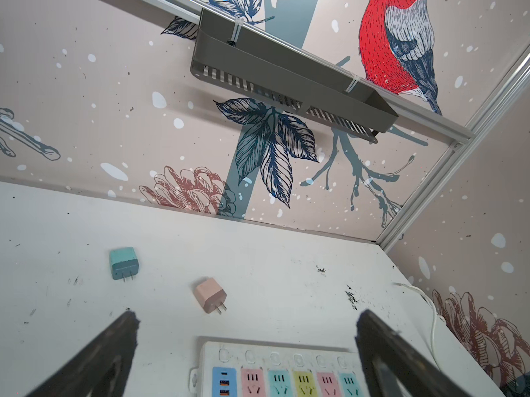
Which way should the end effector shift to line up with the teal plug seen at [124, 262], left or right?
Left

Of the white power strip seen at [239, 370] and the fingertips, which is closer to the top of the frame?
The fingertips

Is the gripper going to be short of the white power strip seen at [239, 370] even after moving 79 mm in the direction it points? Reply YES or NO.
YES

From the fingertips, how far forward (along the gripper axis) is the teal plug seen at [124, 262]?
24.3 cm

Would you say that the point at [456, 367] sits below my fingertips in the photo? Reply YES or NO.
YES

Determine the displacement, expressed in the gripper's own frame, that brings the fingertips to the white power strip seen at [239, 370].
Left: 0.7 cm; down: 26.8 cm; forward: 11.9 cm

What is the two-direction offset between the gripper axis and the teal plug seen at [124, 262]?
Left: 21.0 cm; down: 19.1 cm

